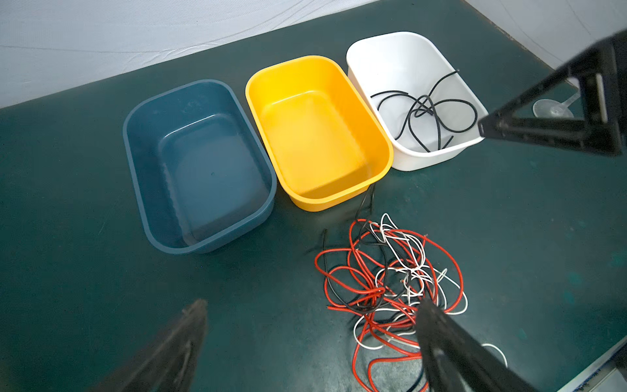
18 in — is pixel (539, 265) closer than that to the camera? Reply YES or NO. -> YES
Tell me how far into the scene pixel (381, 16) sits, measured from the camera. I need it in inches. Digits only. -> 20.9
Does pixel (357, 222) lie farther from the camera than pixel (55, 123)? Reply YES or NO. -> NO
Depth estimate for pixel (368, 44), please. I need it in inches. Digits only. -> 15.6
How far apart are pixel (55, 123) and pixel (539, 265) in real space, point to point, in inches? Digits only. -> 32.0
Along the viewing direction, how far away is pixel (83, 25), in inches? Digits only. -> 14.2
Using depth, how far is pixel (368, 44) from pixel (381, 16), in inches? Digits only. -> 8.3
